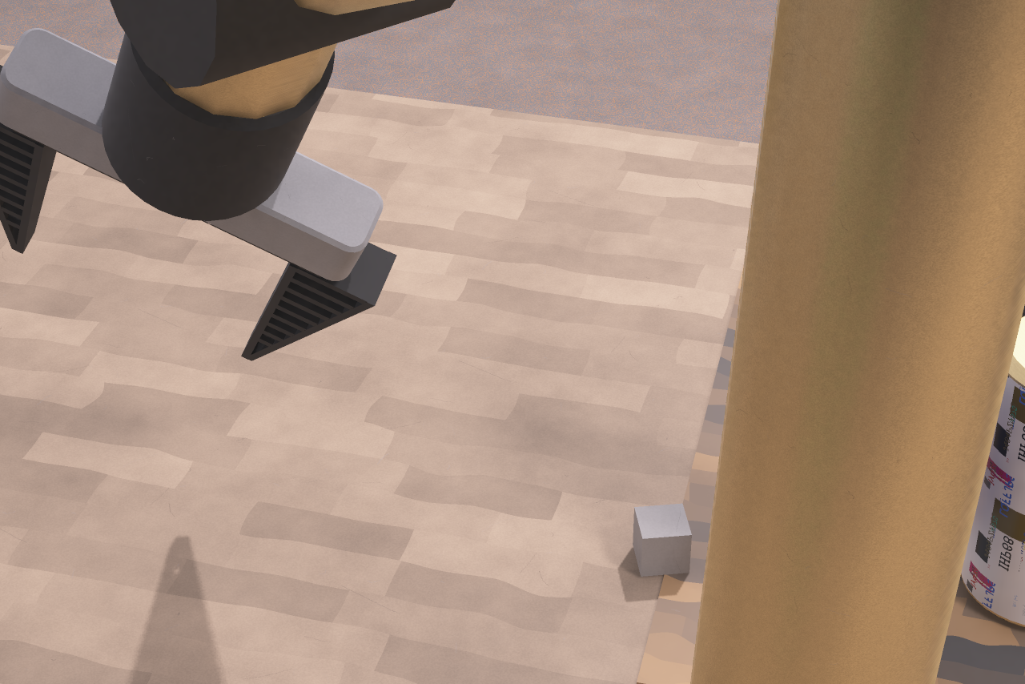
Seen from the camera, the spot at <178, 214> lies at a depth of 71.5 cm.
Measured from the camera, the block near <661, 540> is 84.0 cm away.
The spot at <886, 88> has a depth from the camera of 39.1 cm.
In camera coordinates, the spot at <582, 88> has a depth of 282.5 cm.
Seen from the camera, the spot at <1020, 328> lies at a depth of 78.7 cm.
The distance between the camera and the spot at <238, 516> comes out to 88.5 cm.
